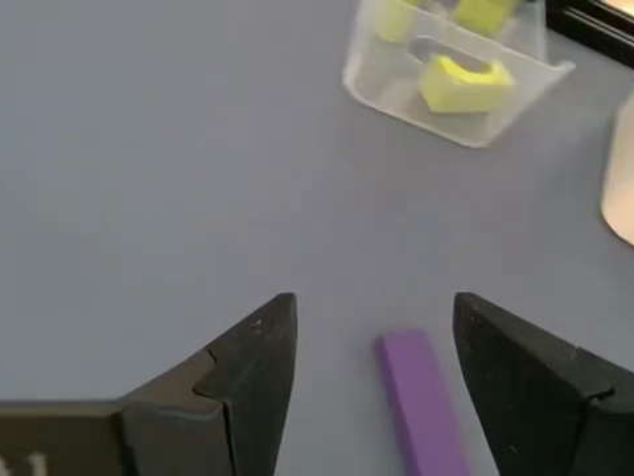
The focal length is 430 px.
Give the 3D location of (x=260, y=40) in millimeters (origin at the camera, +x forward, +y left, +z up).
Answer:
(318, 41, 146)

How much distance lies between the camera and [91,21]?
287 millimetres

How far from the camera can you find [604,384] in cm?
5.9

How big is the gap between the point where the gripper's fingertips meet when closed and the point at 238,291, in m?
0.12

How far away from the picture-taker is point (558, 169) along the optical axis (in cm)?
32.6

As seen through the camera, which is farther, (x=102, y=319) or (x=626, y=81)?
(x=626, y=81)

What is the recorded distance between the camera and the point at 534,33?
1.063 ft

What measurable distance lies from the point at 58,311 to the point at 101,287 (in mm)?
19

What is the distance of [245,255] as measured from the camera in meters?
0.23

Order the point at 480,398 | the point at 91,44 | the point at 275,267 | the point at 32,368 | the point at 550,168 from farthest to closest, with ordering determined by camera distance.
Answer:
the point at 550,168 → the point at 91,44 → the point at 275,267 → the point at 32,368 → the point at 480,398

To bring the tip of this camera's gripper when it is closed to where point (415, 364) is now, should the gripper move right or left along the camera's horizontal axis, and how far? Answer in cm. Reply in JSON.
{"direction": "right", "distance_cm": 3.3}

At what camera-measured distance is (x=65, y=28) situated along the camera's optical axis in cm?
27.9

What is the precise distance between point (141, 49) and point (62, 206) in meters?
0.13

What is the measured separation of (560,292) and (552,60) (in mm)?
266

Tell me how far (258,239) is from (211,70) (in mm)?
132

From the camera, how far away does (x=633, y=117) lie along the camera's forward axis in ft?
1.11

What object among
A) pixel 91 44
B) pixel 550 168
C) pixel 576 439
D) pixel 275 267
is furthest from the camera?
pixel 550 168

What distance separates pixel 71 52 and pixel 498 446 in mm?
308

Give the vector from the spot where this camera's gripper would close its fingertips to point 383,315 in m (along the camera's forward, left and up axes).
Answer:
(0.120, -0.021, -0.021)

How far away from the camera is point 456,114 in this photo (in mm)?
295

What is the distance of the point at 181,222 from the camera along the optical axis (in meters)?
0.23

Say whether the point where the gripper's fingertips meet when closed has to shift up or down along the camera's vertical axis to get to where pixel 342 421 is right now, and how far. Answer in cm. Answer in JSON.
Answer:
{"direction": "down", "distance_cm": 6.5}

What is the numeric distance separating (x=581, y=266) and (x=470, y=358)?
0.780 feet

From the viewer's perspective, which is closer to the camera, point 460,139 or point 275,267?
point 275,267

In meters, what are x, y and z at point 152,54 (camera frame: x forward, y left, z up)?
(0.285, 0.108, 0.120)

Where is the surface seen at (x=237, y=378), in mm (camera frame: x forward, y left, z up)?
(64, 12, -21)

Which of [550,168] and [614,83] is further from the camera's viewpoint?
[614,83]
